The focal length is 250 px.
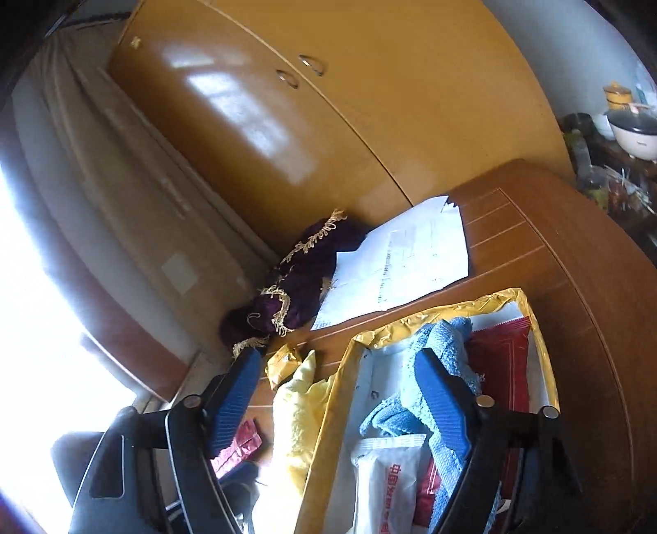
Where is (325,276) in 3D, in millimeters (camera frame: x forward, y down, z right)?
(549, -15, -21)

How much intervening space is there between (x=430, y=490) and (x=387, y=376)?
139mm

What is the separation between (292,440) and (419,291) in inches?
9.73

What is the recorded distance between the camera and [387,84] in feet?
1.223

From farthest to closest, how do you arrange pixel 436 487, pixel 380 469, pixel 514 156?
pixel 514 156 → pixel 380 469 → pixel 436 487

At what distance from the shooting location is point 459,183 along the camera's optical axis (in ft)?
1.555

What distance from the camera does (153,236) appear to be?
1.531ft

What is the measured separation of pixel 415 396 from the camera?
15.5cm

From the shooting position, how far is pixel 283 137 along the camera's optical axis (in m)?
0.506

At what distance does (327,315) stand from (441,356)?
0.315 meters

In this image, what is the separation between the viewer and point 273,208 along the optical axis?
2.096 feet

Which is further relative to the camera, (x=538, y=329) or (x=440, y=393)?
(x=538, y=329)

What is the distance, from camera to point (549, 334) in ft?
0.537

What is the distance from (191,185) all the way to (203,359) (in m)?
0.468

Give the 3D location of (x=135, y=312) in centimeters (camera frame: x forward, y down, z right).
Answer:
(43.8, 6.7, -45.1)

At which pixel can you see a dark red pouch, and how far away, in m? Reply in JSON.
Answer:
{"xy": [499, 362], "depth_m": 0.165}

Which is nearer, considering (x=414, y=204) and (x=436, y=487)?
(x=436, y=487)

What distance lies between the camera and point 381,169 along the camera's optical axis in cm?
51.4
